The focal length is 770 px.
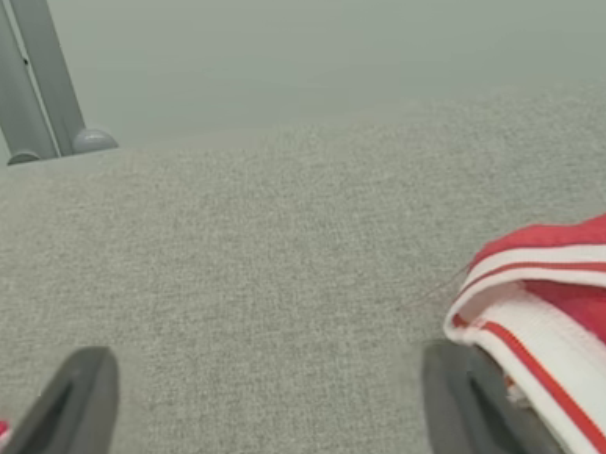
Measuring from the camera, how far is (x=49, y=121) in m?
0.679

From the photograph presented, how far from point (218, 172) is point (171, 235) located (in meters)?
0.056

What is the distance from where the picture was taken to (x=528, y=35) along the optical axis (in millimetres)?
670

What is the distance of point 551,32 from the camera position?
671 mm

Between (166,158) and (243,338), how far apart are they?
152 millimetres

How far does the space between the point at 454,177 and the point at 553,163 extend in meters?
0.037

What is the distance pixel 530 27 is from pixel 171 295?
0.509 meters

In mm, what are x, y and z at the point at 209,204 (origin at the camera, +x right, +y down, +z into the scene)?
(-38, -8, 306)

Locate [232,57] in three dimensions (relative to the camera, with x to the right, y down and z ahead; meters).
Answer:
(-0.061, -0.141, 0.664)

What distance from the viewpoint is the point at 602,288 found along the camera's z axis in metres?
0.194

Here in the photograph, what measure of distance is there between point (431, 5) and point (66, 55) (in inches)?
11.91

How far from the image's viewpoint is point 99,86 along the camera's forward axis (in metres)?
0.670

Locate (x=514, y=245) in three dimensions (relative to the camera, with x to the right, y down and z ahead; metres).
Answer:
(0.057, 0.006, 0.216)

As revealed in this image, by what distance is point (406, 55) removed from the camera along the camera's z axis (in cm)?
67.3

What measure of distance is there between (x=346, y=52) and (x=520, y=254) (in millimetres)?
484

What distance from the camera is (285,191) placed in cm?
30.7

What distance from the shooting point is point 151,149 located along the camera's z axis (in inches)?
14.80

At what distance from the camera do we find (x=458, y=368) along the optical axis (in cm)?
9.9
